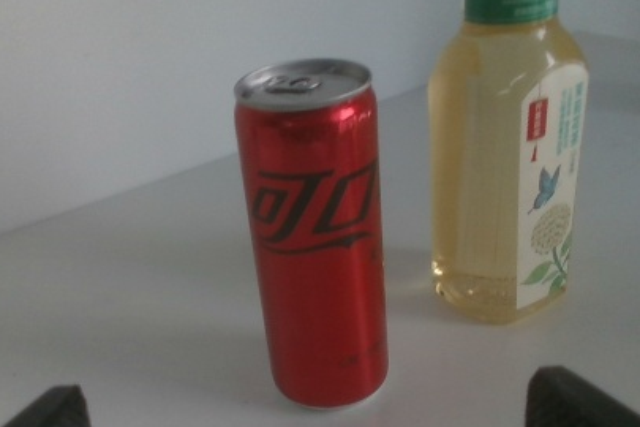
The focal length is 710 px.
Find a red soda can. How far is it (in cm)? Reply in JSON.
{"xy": [316, 234], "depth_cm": 28.2}
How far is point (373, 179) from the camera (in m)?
0.286
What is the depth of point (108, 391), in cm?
37.4
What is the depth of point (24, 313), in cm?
45.3
